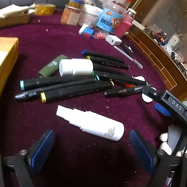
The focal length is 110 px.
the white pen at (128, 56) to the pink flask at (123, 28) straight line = 0.203 m.
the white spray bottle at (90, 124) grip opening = 0.032 m.
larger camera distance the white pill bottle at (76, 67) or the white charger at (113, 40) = The white charger.
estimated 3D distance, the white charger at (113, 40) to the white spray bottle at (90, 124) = 0.371 m.
